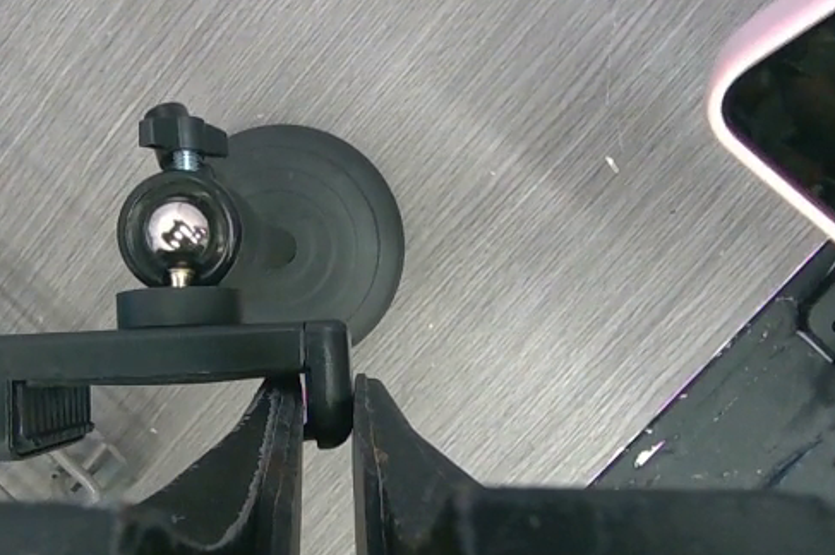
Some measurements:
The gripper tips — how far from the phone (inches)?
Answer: 4.5
